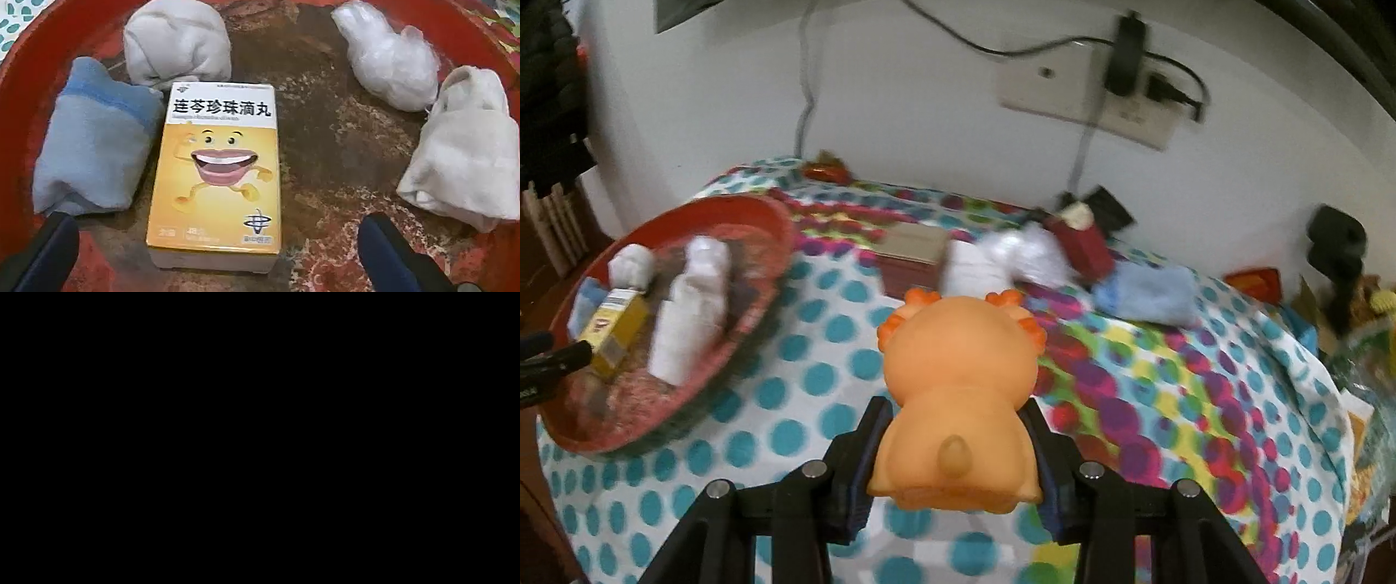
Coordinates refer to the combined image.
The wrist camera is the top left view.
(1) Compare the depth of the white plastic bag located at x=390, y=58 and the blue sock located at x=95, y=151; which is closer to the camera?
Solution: blue sock
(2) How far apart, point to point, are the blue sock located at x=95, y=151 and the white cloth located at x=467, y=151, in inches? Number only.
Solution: 6.7
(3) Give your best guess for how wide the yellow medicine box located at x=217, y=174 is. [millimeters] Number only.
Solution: 51
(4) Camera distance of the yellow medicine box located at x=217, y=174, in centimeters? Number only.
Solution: 15.0
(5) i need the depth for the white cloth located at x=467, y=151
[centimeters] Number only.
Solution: 14.4
